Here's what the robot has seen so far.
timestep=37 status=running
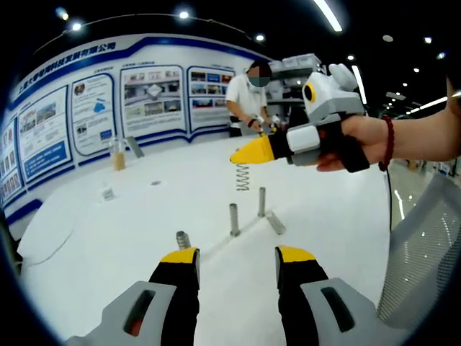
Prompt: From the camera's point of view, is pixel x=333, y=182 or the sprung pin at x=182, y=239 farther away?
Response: pixel x=333, y=182

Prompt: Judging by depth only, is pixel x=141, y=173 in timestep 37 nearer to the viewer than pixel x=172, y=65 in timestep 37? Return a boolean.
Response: true

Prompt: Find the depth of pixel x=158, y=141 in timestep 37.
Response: 196.4 cm

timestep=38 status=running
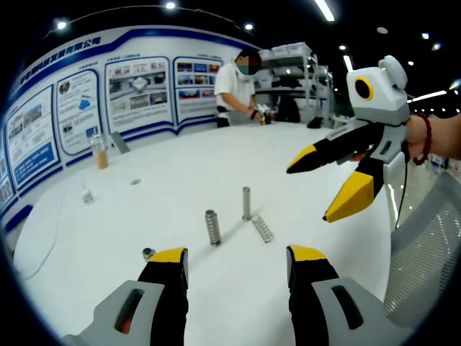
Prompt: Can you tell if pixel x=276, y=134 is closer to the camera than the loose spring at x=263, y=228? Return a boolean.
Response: false

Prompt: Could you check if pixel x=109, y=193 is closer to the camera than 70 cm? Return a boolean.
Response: true

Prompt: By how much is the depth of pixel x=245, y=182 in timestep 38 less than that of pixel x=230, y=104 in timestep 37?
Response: 93.9 cm

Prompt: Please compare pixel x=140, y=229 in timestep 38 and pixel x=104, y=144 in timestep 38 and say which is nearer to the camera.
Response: pixel x=140, y=229 in timestep 38

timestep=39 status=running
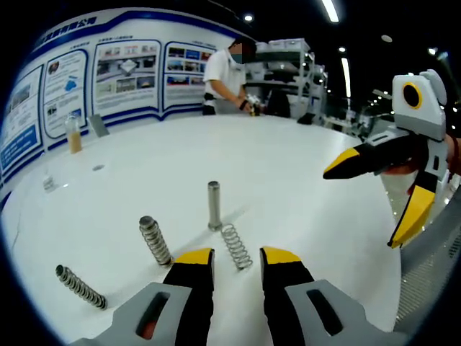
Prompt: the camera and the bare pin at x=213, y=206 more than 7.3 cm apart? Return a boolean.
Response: true

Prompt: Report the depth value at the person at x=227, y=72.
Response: 116.2 cm

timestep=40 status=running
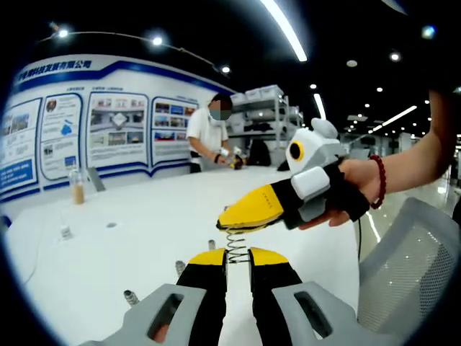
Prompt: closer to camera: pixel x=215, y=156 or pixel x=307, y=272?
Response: pixel x=307, y=272

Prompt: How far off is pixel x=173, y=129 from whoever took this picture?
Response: 230.5 cm

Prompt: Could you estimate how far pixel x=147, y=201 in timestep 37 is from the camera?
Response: 35.1 cm

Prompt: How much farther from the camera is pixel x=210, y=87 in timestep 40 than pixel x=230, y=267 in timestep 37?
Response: 265.6 cm

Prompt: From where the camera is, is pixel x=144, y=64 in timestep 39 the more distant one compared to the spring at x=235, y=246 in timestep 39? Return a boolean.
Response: true

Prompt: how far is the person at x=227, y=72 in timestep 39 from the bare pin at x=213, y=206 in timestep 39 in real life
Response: 140.9 cm

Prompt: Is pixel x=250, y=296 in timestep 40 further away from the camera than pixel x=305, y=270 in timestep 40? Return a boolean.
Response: false

